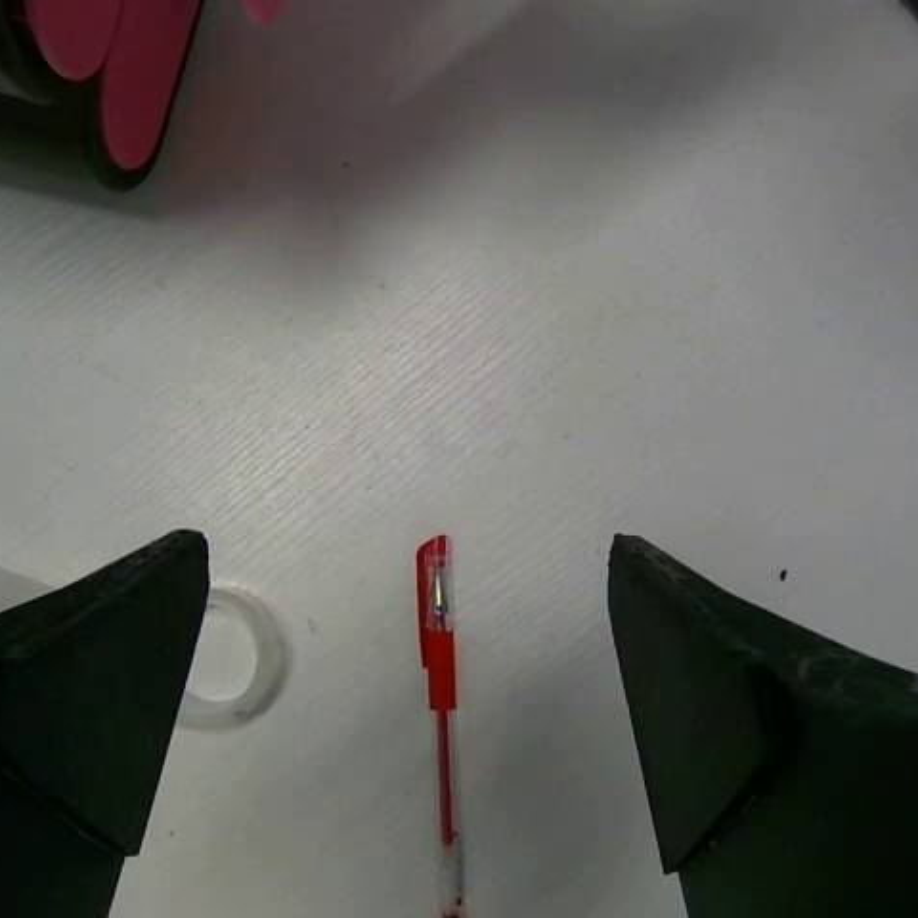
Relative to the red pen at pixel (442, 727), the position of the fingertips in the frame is higher.
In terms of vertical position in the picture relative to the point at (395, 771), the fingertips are further up.
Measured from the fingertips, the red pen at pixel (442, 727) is 160 millimetres away.
